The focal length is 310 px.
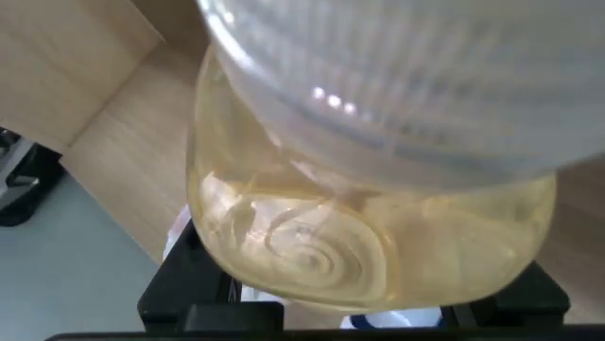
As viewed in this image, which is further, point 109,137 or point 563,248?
point 109,137

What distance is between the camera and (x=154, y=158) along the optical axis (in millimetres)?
549

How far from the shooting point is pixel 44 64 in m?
0.53

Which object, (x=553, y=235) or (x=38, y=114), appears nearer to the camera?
(x=553, y=235)

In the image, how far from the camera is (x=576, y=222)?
35.2cm

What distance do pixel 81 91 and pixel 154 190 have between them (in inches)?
10.49

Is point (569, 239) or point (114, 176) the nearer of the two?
point (569, 239)

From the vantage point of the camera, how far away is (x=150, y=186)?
0.52 meters

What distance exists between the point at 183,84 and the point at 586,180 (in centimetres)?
66.0

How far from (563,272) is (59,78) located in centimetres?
80.5

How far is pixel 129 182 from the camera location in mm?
537

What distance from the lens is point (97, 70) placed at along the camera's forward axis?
23.30 inches

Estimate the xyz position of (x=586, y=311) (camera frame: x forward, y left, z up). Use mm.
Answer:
(315, -293, -146)

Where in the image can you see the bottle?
(379,208)

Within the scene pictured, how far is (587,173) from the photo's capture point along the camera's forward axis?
1.217 feet

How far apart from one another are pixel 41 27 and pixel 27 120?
165mm

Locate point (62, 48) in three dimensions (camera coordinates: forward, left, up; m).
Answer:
(0.536, 0.418, 0.210)

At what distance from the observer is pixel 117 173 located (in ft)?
1.82
